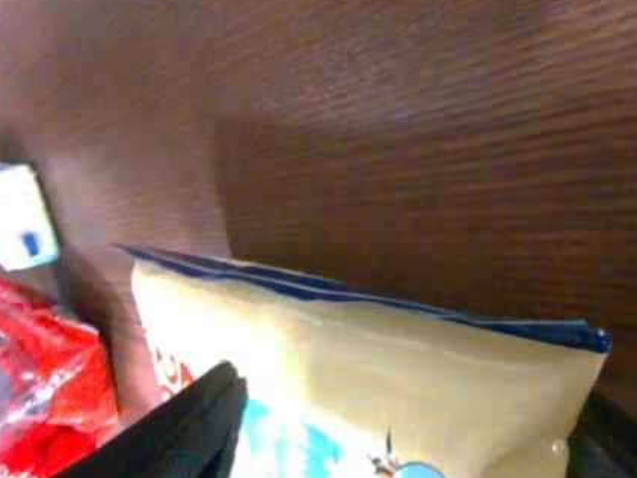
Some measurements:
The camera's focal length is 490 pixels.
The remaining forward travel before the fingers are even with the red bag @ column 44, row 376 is 11.6 cm.
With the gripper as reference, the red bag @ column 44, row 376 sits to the left.
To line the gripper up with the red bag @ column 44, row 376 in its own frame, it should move 17.6 cm left and 10.7 cm down.
